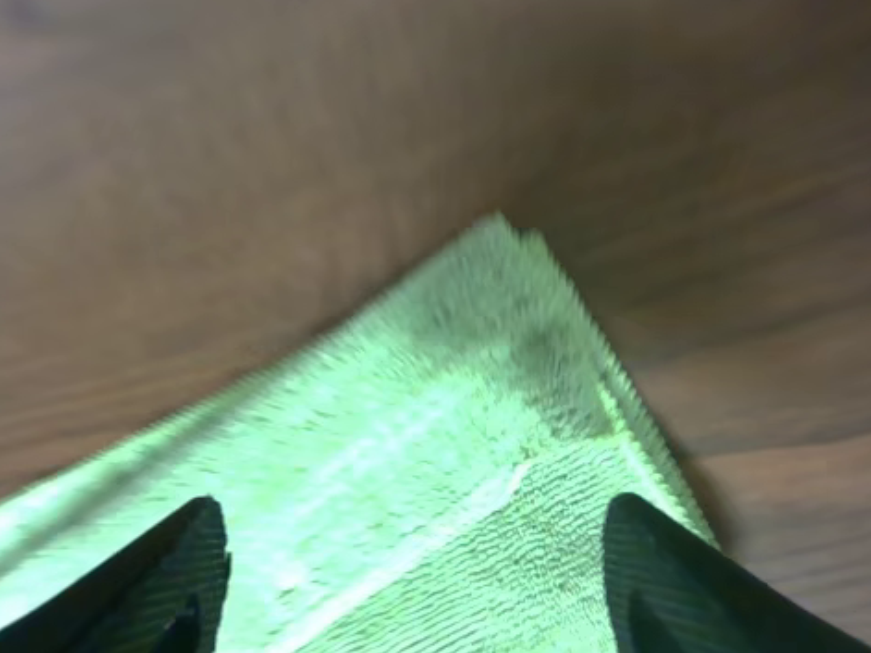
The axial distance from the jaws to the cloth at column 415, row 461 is seven centimetres.
